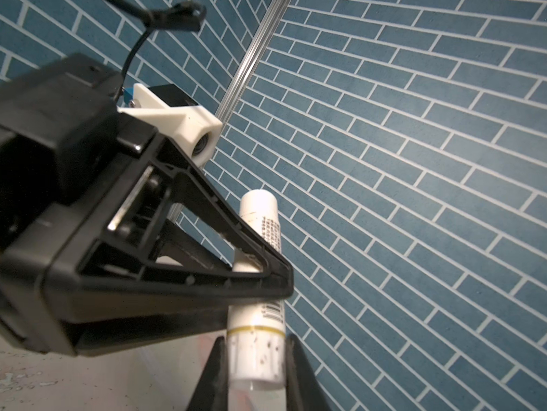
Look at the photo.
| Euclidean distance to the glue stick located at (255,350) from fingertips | 1.2 cm |
